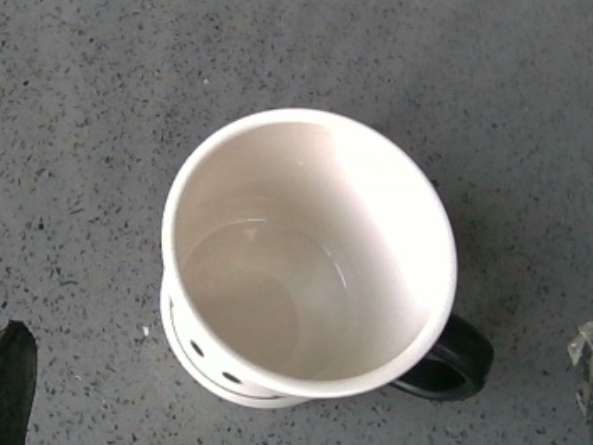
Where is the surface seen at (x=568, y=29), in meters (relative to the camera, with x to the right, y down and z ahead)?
(0.151, -0.108, 0.385)

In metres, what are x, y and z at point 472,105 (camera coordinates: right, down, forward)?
(0.089, -0.060, 0.350)

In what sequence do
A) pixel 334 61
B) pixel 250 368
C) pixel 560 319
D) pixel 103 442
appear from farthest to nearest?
1. pixel 334 61
2. pixel 560 319
3. pixel 103 442
4. pixel 250 368

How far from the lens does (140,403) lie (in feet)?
0.852

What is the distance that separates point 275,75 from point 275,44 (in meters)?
0.018

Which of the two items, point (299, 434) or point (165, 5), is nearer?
point (299, 434)

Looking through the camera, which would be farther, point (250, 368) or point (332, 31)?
point (332, 31)

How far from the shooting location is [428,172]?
1.078 ft

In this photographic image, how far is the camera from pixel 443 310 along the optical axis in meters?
0.202

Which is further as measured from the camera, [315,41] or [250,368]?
[315,41]

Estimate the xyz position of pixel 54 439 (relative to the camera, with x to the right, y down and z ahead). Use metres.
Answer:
(-0.091, 0.082, 0.247)

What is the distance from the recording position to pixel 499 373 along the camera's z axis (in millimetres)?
300

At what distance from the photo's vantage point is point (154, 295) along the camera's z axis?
10.82 inches

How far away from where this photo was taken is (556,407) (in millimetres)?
301

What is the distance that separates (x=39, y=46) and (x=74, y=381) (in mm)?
154

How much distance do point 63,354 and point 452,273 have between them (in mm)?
152

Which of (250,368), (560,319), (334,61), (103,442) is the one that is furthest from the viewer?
(334,61)

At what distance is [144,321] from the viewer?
0.271 metres

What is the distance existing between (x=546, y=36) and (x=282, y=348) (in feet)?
0.770

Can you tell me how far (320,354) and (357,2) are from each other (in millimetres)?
189

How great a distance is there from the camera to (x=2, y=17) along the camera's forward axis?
0.991 ft

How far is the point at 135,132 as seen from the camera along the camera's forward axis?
0.298 metres
